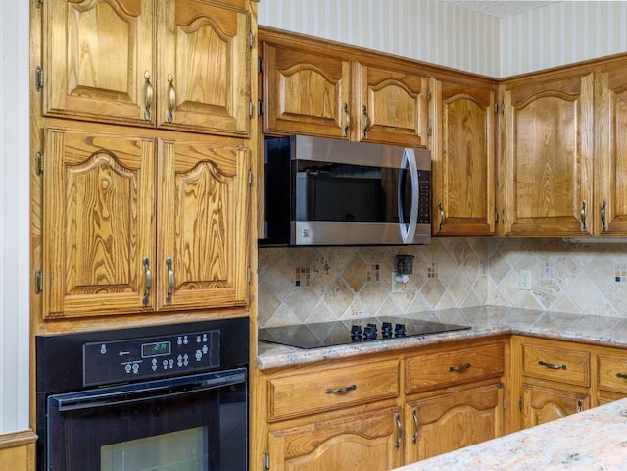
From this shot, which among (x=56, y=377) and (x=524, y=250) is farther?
(x=524, y=250)

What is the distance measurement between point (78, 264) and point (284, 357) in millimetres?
805

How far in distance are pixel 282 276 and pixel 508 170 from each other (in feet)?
4.44

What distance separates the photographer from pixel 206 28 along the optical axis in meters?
2.20

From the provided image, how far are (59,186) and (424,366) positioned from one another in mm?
1655

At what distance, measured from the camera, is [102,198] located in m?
1.98

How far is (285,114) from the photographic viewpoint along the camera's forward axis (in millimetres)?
2676

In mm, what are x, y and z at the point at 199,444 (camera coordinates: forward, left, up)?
(2172, 378, -689)

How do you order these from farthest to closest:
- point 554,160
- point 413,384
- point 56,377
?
point 554,160
point 413,384
point 56,377

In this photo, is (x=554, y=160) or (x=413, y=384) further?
(x=554, y=160)

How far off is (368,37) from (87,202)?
1.83 meters

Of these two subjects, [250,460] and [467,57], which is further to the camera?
[467,57]

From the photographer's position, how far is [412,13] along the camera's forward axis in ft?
11.2

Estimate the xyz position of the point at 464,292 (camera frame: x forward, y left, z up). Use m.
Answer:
(3.83, -0.88, -0.33)

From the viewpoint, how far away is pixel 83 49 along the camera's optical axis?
6.38 feet

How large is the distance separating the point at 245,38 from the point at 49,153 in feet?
2.62

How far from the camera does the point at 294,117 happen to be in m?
2.70

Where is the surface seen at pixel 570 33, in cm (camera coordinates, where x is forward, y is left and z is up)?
(349, -137, 107)

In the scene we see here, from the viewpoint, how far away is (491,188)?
11.3 ft

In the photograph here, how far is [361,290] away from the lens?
3.35m

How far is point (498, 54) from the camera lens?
3812 mm

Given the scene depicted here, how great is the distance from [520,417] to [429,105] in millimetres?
1546

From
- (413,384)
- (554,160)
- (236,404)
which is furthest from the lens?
(554,160)
